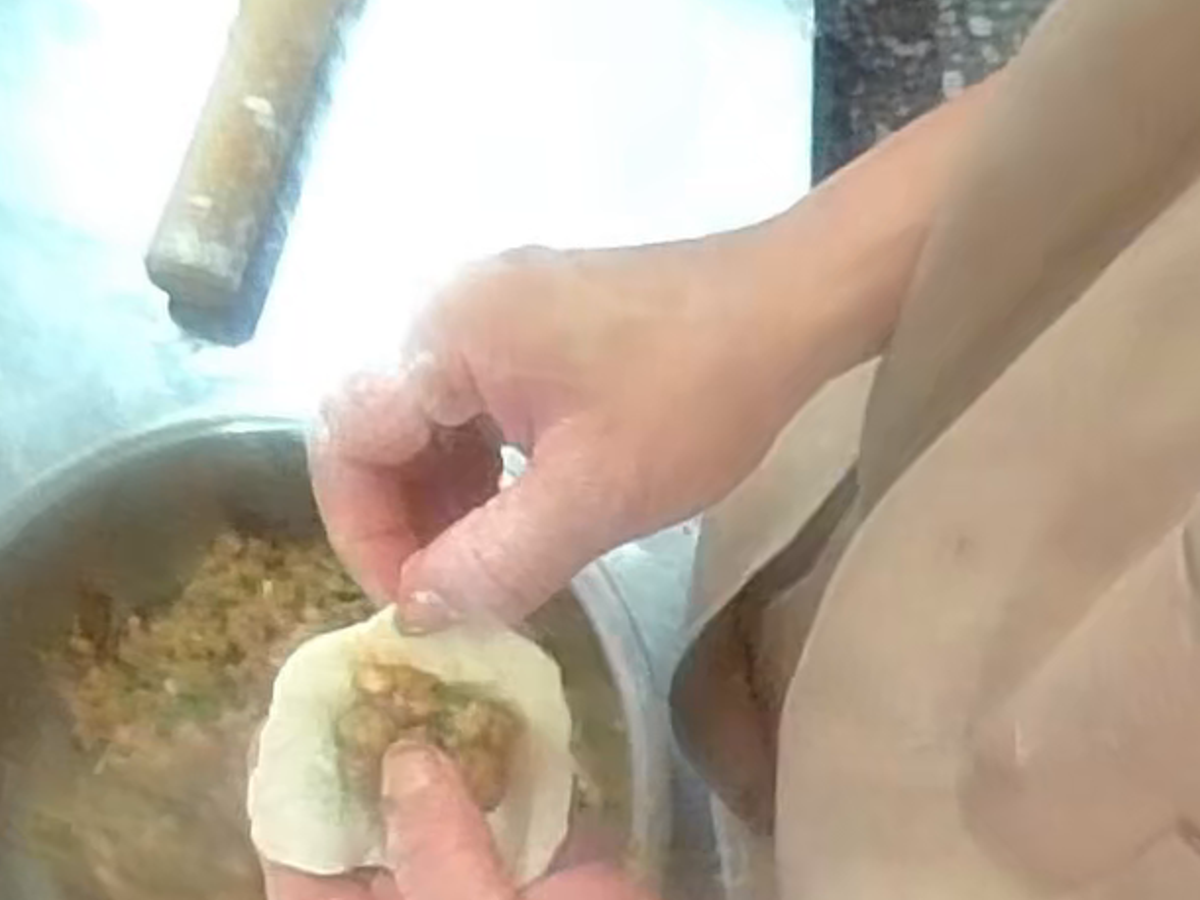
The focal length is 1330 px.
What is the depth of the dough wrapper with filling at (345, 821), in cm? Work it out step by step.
Endpoints: (248, 765), (577, 765)
Actual size ≈ 7.4 cm
Apparent size = 577 - 248 = 329 px
Distance = focal length * actual size / apparent size = 1330 * 7.4 / 329 = 29.9 cm
